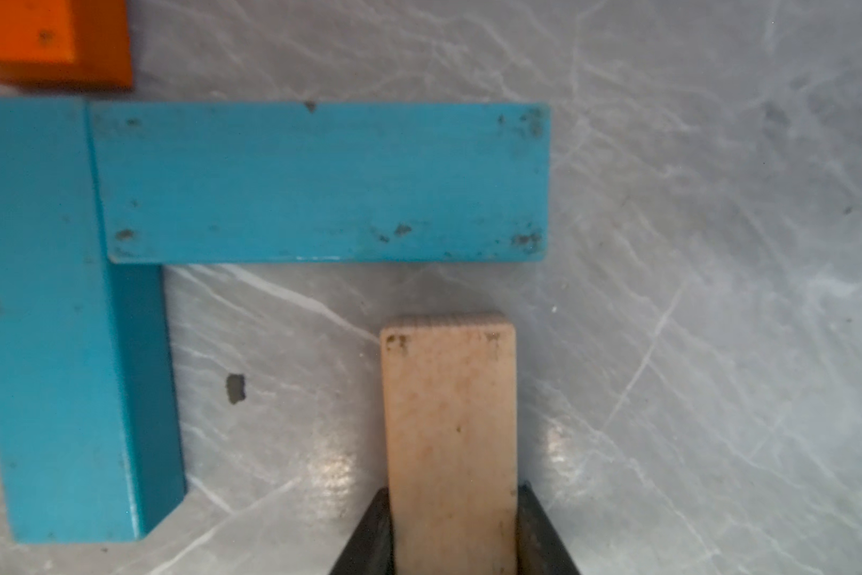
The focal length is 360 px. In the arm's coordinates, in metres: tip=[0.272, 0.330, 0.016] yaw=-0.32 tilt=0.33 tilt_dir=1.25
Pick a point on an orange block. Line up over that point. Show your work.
Orange block: pixel (31, 38)
Spot straight below the gripper: (458, 508)
Offset right in the picture ≈ -0.082 m
Offset up in the picture ≈ 0.099 m
Picture right, in the arm's axes = (cos(yaw), sin(yaw)) = (cos(-0.32), sin(-0.32)) = (0.949, -0.315)
Picture up, in the arm's axes = (-sin(yaw), cos(yaw)) = (0.315, 0.949)
Move = offset right · picture right + offset up · picture up = -0.082 · (0.949, -0.315) + 0.099 · (0.315, 0.949) = (-0.047, 0.120) m
New position = tip + move = (0.272, 0.330) + (-0.047, 0.120) = (0.225, 0.450) m
Length of the move = √((-0.047)² + 0.120²) = 0.129 m
Lined up before moving (within 0.02 m)? 0.129 ≥ 0.02, so no
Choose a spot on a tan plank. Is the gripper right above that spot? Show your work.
Tan plank: pixel (447, 358)
Spot straight below the gripper: (458, 508)
Offset right in the picture ≈ -0.003 m
Offset up in the picture ≈ 0.041 m
Picture right, in the arm's axes = (cos(yaw), sin(yaw)) = (cos(-0.32), sin(-0.32)) = (0.949, -0.315)
Picture up, in the arm's axes = (-sin(yaw), cos(yaw)) = (0.315, 0.949)
Move = offset right · picture right + offset up · picture up = -0.003 · (0.949, -0.315) + 0.041 · (0.315, 0.949) = (0.010, 0.040) m
New position = tip + move = (0.272, 0.330) + (0.010, 0.040) = (0.282, 0.370) m
Length of the move = √(0.010² + 0.040²) = 0.041 m
Lined up (within 0.02 m)? 0.041 ≥ 0.02, so no
